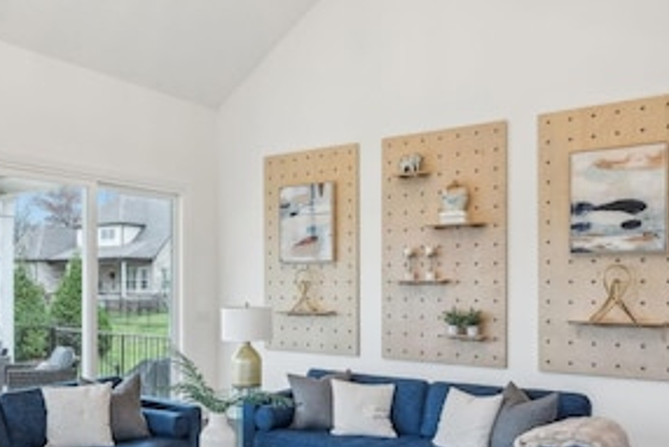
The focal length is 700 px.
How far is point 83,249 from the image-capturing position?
5.67 m

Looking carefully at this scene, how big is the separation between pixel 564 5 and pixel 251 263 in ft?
10.8

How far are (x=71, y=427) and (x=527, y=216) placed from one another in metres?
3.55

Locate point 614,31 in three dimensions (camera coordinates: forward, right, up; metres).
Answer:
(5.32, 1.85, 1.27)

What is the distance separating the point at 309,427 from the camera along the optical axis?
461 centimetres

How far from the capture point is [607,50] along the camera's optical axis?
5334 millimetres

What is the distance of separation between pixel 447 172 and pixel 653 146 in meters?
1.40

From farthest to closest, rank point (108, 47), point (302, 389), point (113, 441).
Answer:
point (108, 47)
point (302, 389)
point (113, 441)

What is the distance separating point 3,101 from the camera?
503 cm

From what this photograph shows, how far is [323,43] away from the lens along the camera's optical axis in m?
6.52

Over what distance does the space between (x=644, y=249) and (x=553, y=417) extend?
156 cm

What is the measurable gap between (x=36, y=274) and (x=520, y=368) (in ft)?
12.4

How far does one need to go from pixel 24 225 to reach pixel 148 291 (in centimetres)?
142

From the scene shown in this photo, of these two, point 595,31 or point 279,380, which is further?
point 279,380

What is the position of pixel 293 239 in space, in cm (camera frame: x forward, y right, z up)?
(642, -40, -16)

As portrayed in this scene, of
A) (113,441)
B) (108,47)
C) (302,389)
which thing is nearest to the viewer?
(113,441)

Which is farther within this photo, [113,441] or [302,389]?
[302,389]

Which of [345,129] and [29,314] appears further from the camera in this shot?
[345,129]

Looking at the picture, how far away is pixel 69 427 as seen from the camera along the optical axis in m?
3.87

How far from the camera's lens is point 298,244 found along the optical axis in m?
6.39

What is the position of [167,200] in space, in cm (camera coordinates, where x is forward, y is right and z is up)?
(662, -162, 22)

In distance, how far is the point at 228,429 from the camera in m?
3.12

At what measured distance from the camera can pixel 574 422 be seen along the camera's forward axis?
3.88 meters
